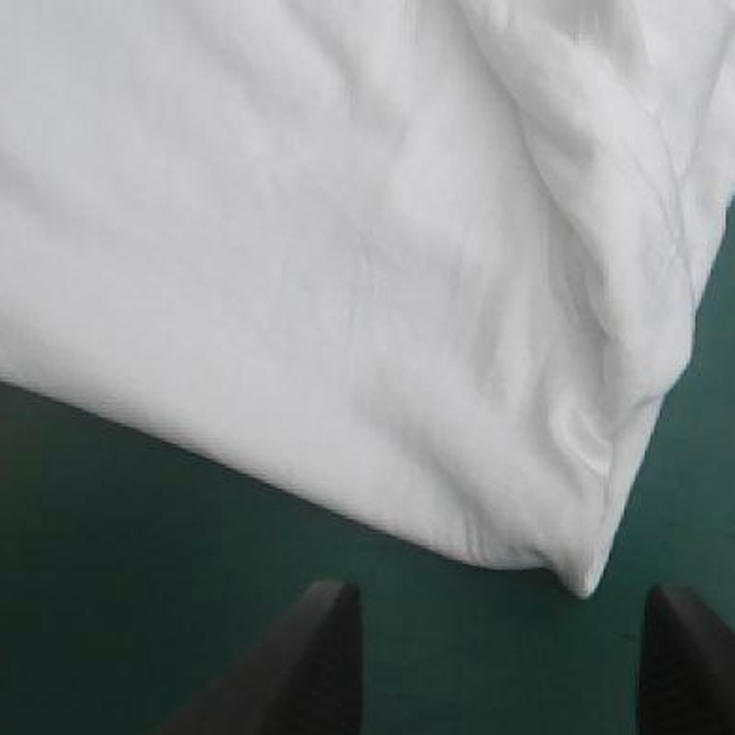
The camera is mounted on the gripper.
Q: Compute the distance between the fingertips and the white cloth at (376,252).
A: 17.0 cm.
